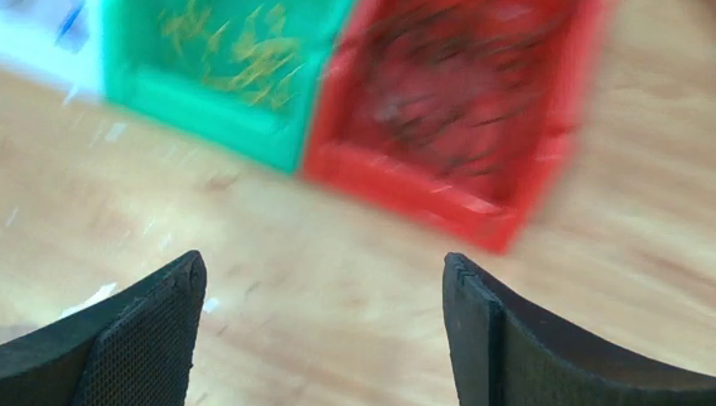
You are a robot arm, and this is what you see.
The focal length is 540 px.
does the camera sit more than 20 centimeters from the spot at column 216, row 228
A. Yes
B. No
A.
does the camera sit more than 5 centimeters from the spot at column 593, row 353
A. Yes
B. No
A.
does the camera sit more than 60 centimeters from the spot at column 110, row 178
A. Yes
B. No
B.
